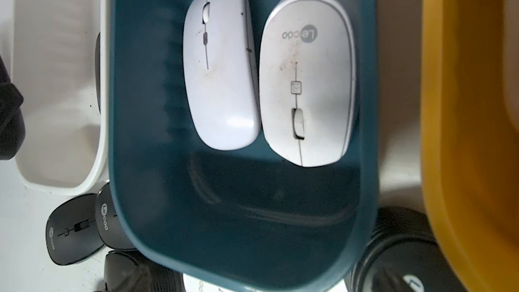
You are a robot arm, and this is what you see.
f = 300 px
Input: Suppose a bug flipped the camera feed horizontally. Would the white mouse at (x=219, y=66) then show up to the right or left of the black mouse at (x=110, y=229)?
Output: left
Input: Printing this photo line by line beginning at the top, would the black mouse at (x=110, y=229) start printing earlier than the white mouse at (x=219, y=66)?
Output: no
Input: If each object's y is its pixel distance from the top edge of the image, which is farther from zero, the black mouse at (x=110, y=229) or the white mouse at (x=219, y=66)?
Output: the black mouse
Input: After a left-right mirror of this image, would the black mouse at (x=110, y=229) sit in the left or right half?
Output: right
